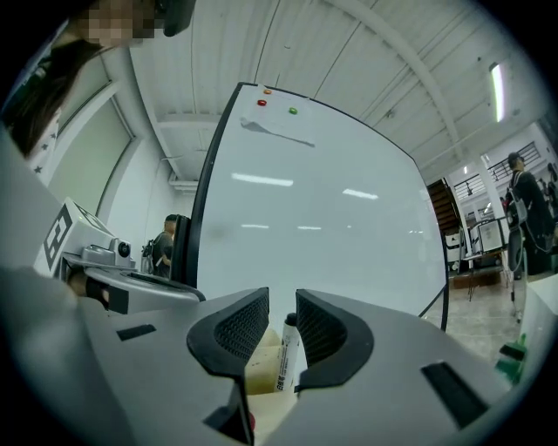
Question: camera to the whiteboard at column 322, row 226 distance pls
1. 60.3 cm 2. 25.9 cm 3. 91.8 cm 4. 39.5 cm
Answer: 2. 25.9 cm

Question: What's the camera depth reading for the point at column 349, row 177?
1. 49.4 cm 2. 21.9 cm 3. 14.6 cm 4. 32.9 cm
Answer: 4. 32.9 cm

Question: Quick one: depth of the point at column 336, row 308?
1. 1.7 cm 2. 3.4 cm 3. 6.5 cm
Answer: 3. 6.5 cm

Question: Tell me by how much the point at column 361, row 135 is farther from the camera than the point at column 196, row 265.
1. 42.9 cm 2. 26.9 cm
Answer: 2. 26.9 cm

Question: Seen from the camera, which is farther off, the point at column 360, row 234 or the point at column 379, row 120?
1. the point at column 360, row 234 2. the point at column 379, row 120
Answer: 2. the point at column 379, row 120

